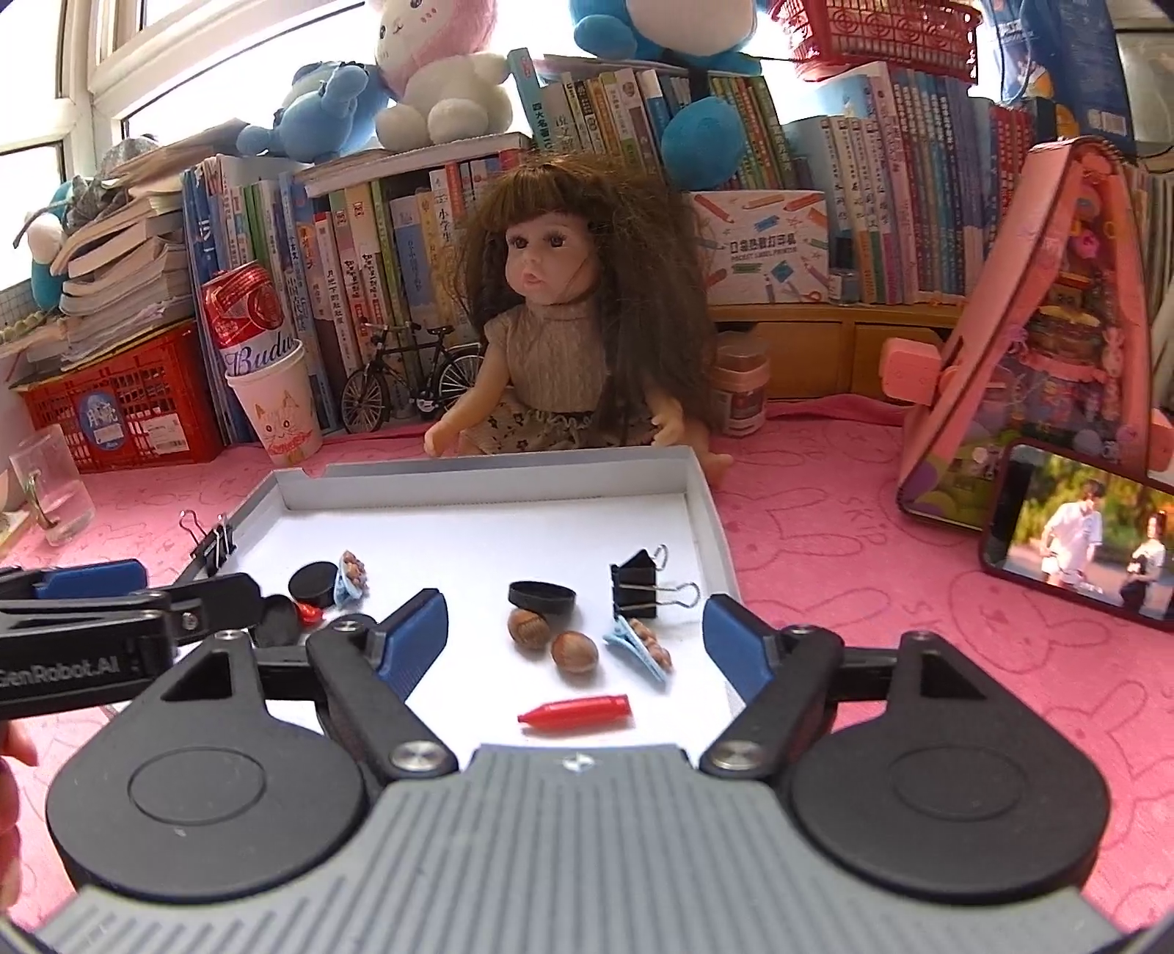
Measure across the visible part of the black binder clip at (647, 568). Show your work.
Real size ~ 2.7 cm
Edges: (642, 549), (658, 605)
Size in the image = sqrt((658 - 642)**2 + (605 - 549)**2) = 58 px
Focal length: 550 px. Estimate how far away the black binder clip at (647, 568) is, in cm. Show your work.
Depth = focal length * real size / size in the image = 550 * 2.7 / 58 = 25.6 cm
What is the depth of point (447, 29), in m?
0.393
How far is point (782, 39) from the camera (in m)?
0.427
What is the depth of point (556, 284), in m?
0.345
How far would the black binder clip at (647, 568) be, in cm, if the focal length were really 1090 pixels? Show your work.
Depth = focal length * real size / size in the image = 1090 * 2.7 / 58 = 50.7 cm
